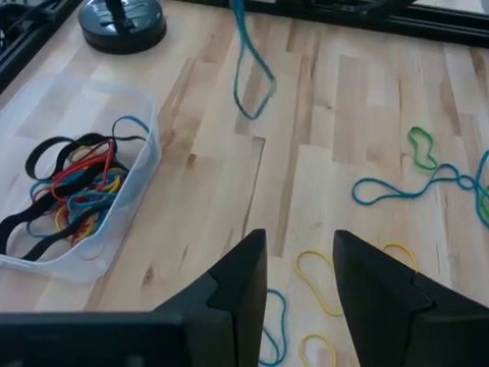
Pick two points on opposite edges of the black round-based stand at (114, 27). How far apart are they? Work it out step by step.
Actual span: about 12.1 cm
Edges: (82, 27), (166, 27)
Span in the image = 166 - 82 = 84 px
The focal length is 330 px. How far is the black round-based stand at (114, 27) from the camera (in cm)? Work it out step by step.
Distance = focal length * actual span / span in the image = 330 * 12.1 / 84 = 47.5 cm
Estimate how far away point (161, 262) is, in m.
0.330
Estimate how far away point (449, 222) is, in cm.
37.6
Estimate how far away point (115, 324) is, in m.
0.035
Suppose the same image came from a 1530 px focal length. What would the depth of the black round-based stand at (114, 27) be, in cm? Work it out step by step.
Distance = focal length * actual span / span in the image = 1530 * 12.1 / 84 = 220.4 cm
